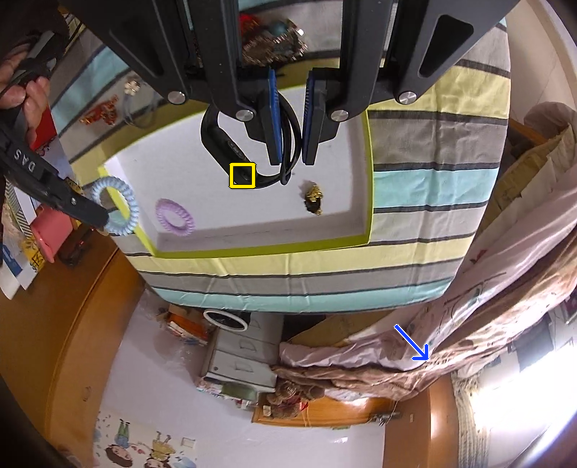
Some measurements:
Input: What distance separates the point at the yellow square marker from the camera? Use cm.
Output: The camera is 12.9 cm from the point at the yellow square marker.
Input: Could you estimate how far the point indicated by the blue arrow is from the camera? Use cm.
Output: Approximately 50.5 cm.
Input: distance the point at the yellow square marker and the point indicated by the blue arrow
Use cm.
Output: Straight line: 77.3 cm.
